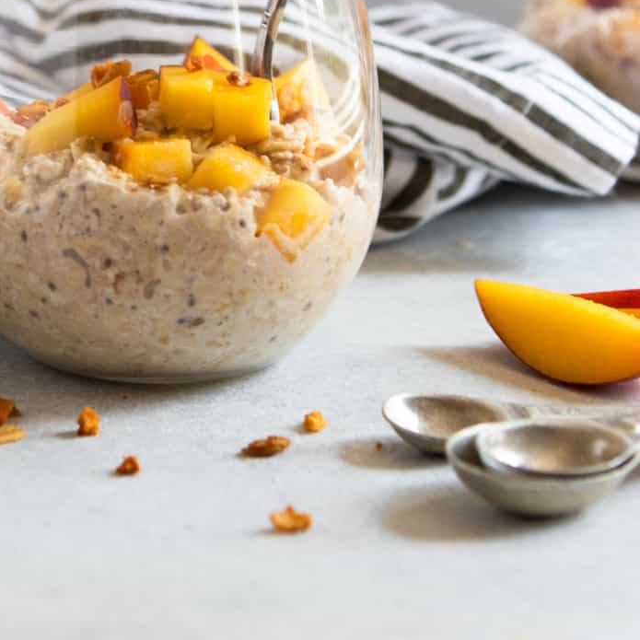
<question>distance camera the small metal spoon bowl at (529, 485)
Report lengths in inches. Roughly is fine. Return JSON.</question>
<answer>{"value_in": 17}</answer>
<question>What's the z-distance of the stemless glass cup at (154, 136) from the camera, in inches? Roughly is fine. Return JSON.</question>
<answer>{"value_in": 19}</answer>
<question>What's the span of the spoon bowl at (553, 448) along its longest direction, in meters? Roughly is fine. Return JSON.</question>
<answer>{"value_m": 0.03}</answer>
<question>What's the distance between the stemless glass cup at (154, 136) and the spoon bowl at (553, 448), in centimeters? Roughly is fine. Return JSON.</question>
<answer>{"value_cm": 10}</answer>
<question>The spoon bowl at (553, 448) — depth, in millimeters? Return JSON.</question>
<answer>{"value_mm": 449}</answer>
